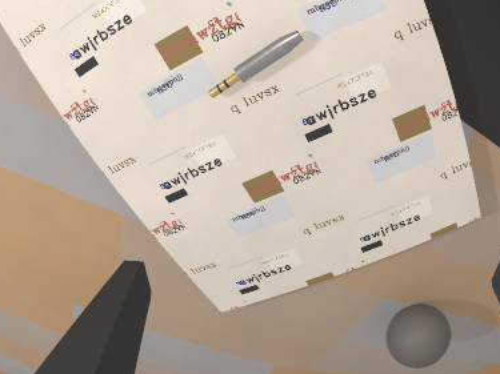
- TCP correction for the ball near (418, 336): right: 7.5 centimeters, then down: 12.5 centimeters
- horizontal and vertical gripper correction for the plug near (259, 61): left: 1.8 centimeters, then up: 2.8 centimeters
- EE-frame vertical error the spot at pixel (154, 103): up: 0.9 centimeters
- the plug near (259, 61) depth (from camera): 14.2 centimeters
- left/right shift for the spot at pixel (154, 103): left: 6.1 centimeters
